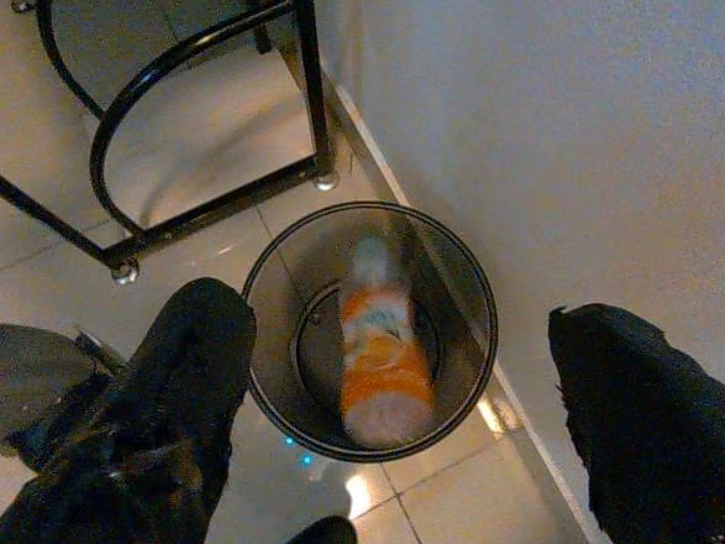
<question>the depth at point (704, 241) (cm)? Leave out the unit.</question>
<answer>25.3</answer>
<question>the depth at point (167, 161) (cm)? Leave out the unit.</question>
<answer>77.7</answer>
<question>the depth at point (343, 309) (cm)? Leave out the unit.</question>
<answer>57.5</answer>
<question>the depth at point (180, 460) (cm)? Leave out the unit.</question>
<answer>6.7</answer>
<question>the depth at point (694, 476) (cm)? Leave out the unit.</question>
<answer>6.3</answer>
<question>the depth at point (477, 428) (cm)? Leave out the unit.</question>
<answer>70.1</answer>
